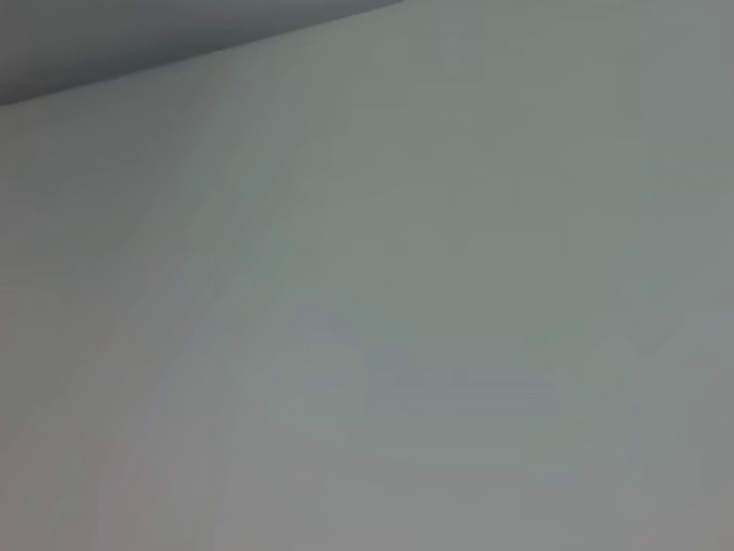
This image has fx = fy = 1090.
(1) From where the camera is, is the point at (x=296, y=544) the more distant one compared to the point at (x=318, y=385)? Return a boolean.
Solution: False
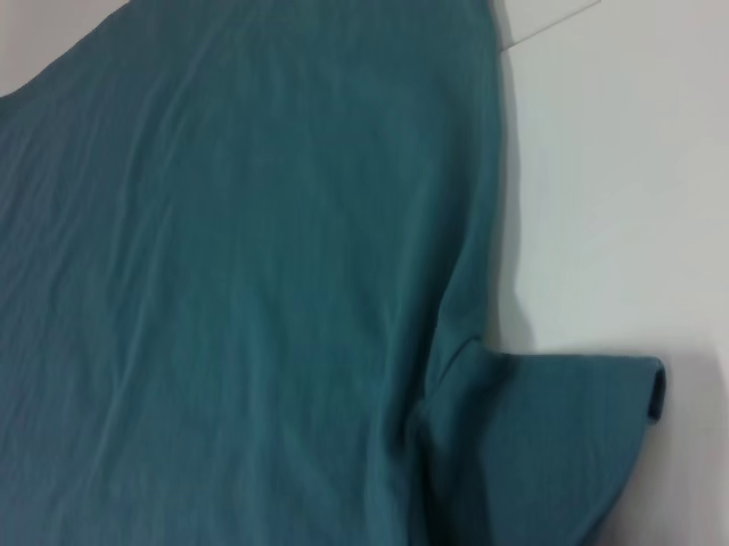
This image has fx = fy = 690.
(2) From where the camera is, is the point at (x=82, y=117) the more distant one compared to the point at (x=456, y=506)? Return a boolean.
Solution: True
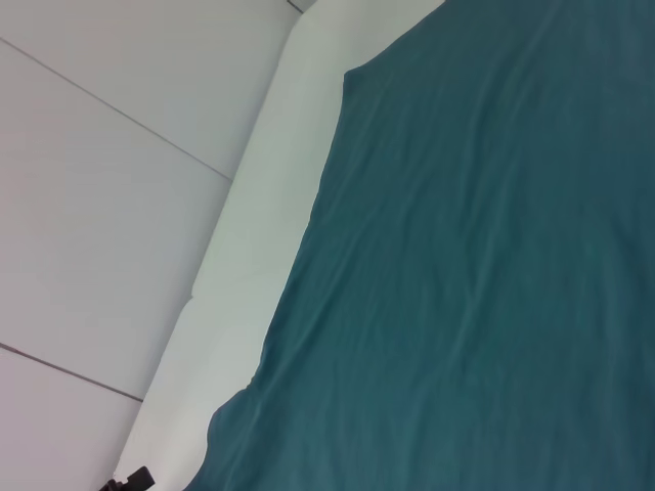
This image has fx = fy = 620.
(3) From where the camera is, is the point at (x=265, y=446) the more distant one compared to the point at (x=138, y=423)? Return a boolean.
Solution: False
